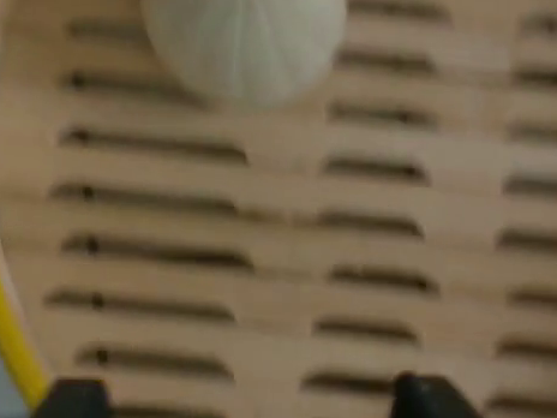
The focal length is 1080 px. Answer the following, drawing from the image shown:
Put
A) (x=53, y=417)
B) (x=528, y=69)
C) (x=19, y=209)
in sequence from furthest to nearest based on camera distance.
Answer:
(x=528, y=69), (x=19, y=209), (x=53, y=417)

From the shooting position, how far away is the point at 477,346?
29.6cm

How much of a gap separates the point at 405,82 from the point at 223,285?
0.251 ft

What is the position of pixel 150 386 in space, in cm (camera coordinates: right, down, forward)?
(-3.4, 4.7, 28.5)

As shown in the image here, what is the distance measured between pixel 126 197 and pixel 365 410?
0.085m

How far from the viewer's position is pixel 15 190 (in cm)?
28.2

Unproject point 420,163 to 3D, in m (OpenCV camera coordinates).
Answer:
(0.039, -0.013, 0.303)

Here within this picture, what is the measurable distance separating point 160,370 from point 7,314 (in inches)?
1.82

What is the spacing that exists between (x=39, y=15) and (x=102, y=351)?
0.301 feet

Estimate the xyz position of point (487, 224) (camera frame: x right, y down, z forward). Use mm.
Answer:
(57, 4, 302)

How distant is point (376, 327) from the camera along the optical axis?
0.977 ft

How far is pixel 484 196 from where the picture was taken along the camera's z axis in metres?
0.303

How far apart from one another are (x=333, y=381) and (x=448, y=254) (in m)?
0.047

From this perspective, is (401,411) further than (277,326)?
No

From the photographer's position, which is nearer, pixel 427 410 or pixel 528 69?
pixel 427 410

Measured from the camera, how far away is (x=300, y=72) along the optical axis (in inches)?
11.30

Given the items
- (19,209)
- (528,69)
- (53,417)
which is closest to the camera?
(53,417)

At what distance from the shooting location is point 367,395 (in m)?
0.292

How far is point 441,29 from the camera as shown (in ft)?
1.010

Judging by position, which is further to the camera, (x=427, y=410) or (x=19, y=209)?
(x=19, y=209)

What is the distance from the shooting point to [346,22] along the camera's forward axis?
0.302 m

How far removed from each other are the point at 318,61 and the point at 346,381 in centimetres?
8.6

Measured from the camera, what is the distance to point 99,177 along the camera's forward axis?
288 mm
